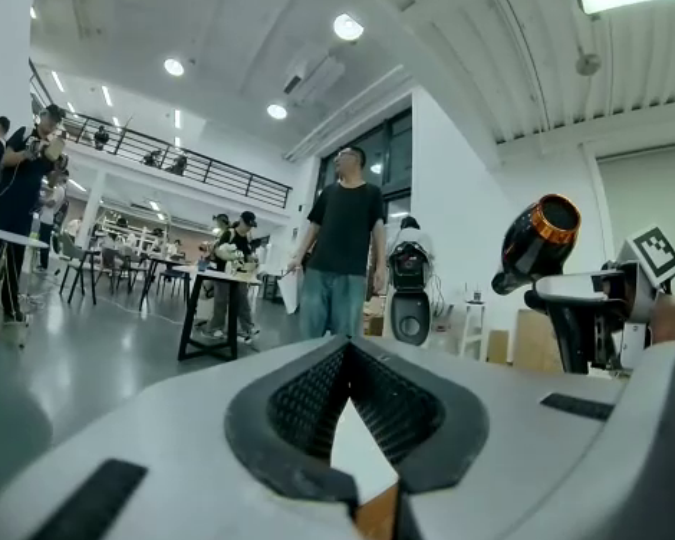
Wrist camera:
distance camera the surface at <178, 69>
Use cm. about 296.7 cm
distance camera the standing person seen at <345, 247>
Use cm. about 135.0 cm
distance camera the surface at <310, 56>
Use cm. about 317.0 cm
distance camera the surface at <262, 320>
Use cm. about 358.0 cm
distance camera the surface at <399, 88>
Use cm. about 333.6 cm
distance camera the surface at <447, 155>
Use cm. about 259.4 cm
